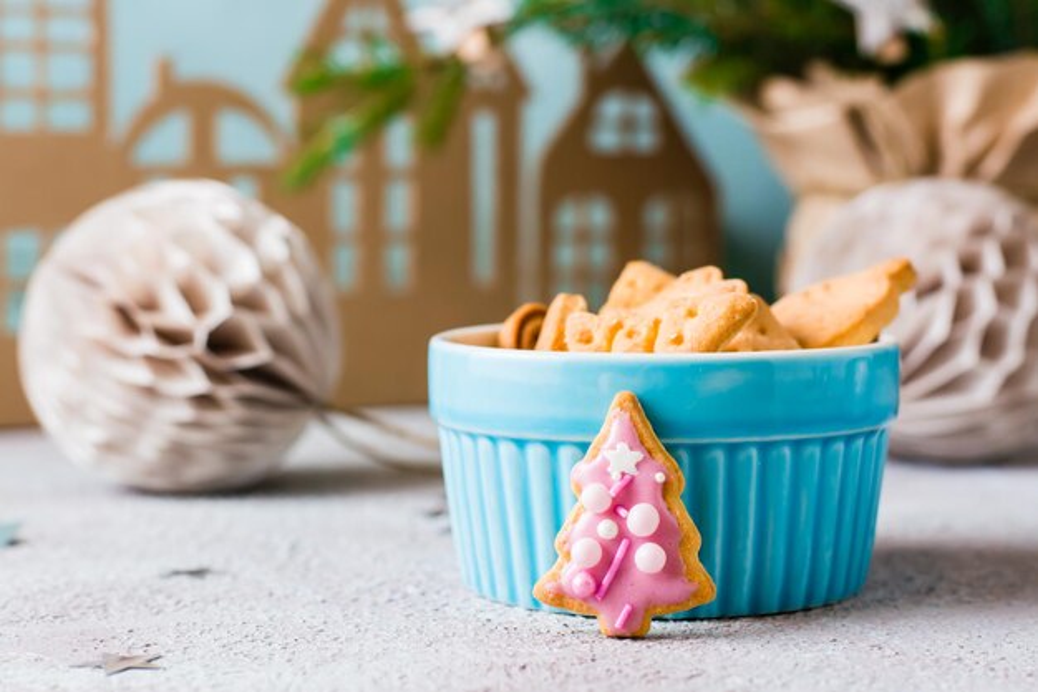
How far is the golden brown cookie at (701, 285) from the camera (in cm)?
50.5
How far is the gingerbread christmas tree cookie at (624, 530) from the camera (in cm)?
47.3
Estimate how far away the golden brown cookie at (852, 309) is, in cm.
51.1
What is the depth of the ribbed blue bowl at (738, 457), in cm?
48.8
